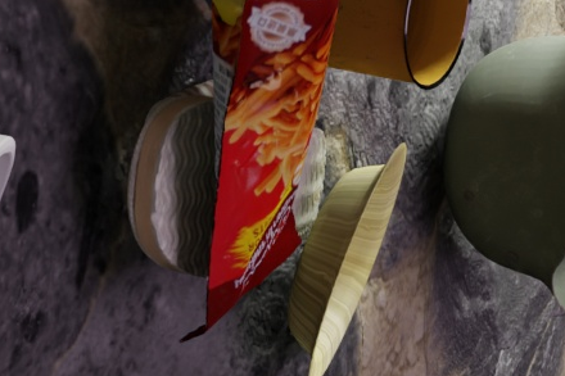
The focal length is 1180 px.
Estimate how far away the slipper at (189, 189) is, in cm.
72.9
